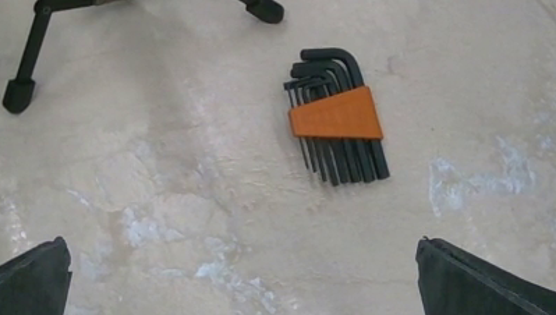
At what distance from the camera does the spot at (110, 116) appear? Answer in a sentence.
Along the camera's viewing axis, the spot at (110, 116) is 34.9 centimeters out.
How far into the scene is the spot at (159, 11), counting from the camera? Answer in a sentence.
The spot at (159, 11) has a depth from the camera of 37.3 centimeters.
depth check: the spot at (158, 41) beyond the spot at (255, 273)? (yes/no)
yes
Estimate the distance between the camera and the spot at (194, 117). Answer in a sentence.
The camera is separated from the spot at (194, 117) by 34.7 centimeters.
